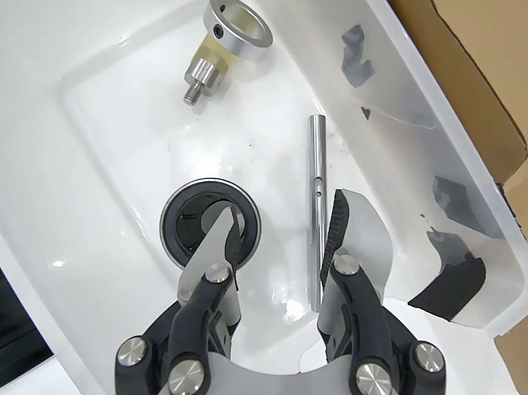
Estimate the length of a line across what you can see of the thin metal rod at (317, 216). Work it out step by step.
Real span ≈ 15.9 cm
Edges: (317, 311), (319, 114)
Span in pixels = √((319 − 317)² + (311 − 114)²) = 197 px
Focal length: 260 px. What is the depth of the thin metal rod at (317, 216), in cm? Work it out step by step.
Distance = focal length × real span / span in pixels = 260 × 15.9 / 197 = 21.0 cm
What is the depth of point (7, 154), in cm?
18.4
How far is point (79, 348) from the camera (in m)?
0.194
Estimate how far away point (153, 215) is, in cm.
19.6
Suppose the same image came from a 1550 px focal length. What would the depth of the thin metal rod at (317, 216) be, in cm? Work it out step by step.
Distance = focal length × real span / span in pixels = 1550 × 15.9 / 197 = 125.1 cm
